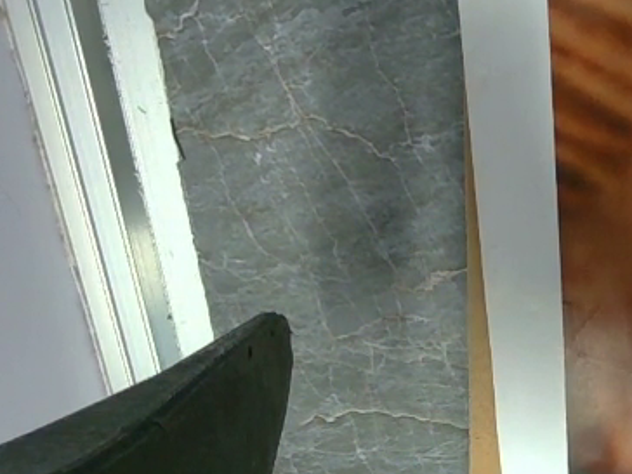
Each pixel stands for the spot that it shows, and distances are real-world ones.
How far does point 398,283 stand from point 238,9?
6.6 cm

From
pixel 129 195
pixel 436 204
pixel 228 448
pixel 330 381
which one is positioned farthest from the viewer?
pixel 129 195

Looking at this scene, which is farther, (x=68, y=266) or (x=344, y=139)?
(x=68, y=266)

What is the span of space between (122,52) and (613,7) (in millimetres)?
109

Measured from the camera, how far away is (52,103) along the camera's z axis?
24.9cm

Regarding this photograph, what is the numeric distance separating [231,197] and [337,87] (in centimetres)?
3.7

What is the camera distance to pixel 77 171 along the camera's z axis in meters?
0.254

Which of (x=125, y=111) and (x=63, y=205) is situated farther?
(x=63, y=205)

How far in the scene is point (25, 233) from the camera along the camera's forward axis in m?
0.258

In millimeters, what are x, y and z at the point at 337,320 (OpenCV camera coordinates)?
(6, 19, 176)

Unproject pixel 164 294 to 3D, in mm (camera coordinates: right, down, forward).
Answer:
(-39, 15, 216)

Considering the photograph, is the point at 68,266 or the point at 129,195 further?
the point at 68,266

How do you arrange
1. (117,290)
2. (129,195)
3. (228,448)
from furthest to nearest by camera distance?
(117,290), (129,195), (228,448)

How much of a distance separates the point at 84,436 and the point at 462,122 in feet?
0.289

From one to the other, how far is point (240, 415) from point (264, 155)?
0.064m

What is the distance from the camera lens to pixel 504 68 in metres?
0.137

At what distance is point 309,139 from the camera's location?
16.2 cm

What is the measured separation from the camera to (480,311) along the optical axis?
15.9 cm

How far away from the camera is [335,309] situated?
17.5 cm

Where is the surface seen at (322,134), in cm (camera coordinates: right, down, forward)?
(0.2, -2.1, 16.0)

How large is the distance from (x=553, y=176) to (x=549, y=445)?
63 mm

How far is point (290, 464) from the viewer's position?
0.654ft

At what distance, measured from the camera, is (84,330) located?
278 millimetres
